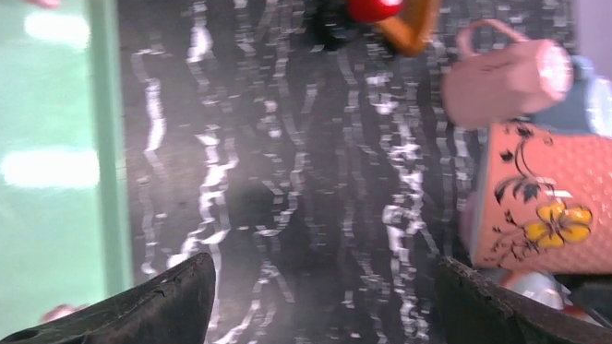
(1) If the hand sits mid-frame, which side of it, right or left, has less room to spare because of the mug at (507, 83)?
Solution: Right
(2) If you stood in front of the camera, facing it, which way, left or right, would you turn your head to look straight at the pink handle?
Solution: Left
(3) After mirroring the image top-to-bottom, is the pink handle on the left or right side?
Solution: Right
(4) Is more or less of the mug found on the photo's left half than on its right half?
Solution: Less
